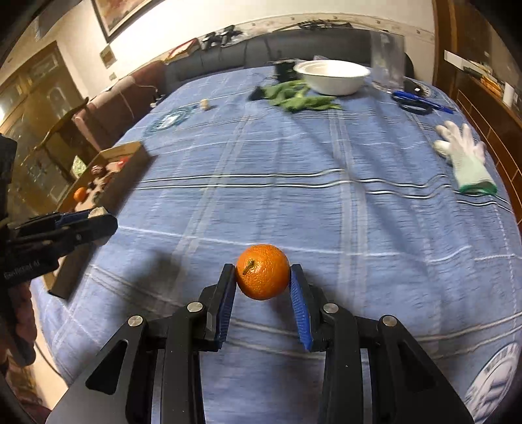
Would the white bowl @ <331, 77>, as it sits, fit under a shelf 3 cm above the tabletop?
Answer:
no
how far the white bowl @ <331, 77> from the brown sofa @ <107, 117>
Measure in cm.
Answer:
Close to 155.2 cm.
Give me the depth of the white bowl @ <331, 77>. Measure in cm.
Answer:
It's roughly 26.1 cm from the lens.
